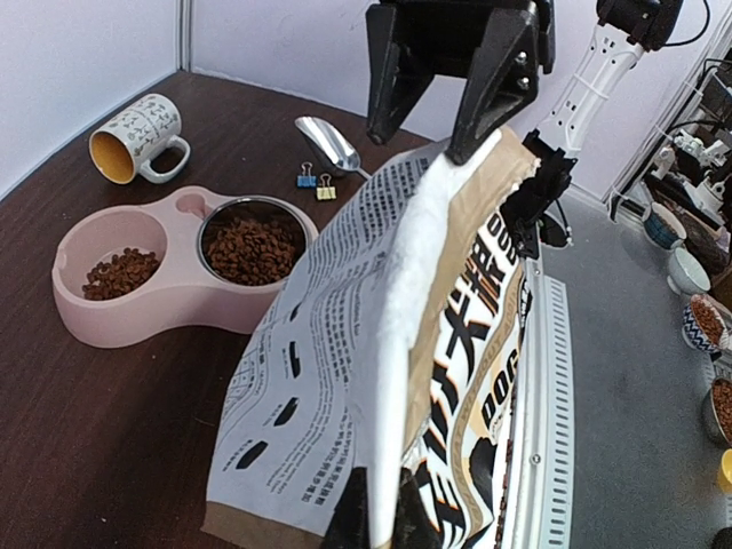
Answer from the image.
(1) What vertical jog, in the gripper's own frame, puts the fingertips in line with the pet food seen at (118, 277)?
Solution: 1.8 inches down
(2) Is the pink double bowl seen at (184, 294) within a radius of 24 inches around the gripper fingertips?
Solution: yep
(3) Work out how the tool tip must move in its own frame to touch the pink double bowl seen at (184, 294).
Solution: 7.1 inches left, then 2.2 inches down, then 9.1 inches forward
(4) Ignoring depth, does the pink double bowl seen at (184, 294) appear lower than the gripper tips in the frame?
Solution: nope
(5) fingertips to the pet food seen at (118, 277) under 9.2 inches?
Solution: nope
